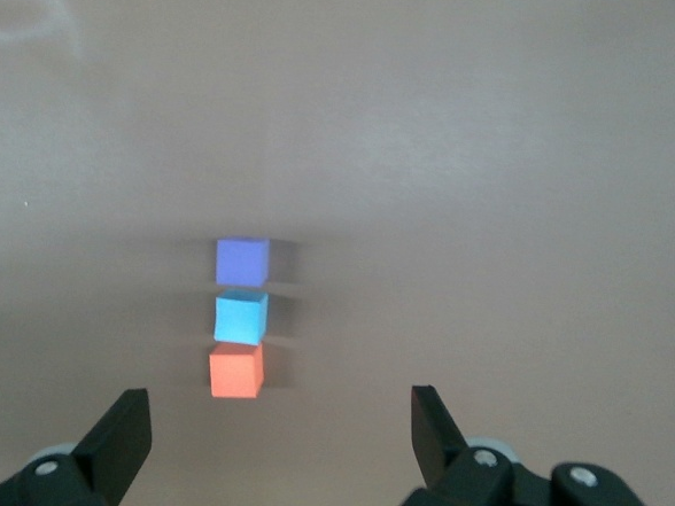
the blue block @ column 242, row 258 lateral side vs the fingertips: left
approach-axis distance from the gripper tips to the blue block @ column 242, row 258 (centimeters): 43.7
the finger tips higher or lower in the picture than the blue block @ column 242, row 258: lower
